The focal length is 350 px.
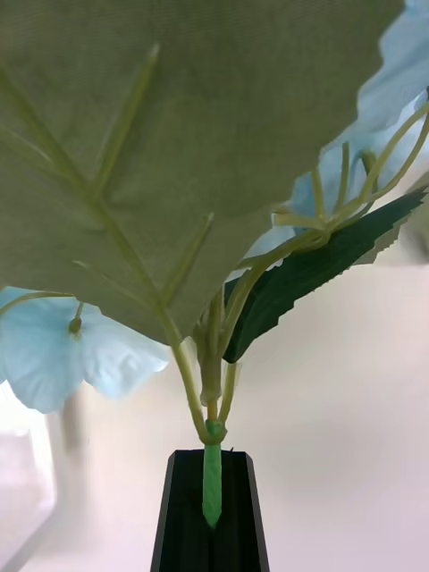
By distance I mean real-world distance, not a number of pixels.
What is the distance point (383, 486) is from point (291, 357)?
16.7 centimetres

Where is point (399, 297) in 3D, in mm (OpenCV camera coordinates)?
(171, 10, 320)

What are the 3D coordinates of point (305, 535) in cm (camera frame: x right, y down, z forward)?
(9.3, 25.1, 34.8)

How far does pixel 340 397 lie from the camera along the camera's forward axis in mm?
330

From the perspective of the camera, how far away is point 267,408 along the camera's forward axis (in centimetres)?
32.9

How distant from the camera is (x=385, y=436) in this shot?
0.338m

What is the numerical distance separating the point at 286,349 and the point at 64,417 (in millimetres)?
214

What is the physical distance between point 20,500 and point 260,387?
0.248 meters

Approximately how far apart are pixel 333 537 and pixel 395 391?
0.537 feet

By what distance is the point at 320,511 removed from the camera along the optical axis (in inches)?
13.59

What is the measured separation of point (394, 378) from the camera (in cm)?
33.0

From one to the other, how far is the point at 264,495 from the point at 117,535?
0.490 ft

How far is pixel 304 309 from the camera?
1.039 ft

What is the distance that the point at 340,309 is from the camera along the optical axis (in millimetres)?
319

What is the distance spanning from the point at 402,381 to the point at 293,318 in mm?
124

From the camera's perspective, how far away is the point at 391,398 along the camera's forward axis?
13.09 inches

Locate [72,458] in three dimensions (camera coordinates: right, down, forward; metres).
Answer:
(-0.131, 0.163, 0.327)

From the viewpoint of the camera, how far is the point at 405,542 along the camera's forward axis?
0.354 meters
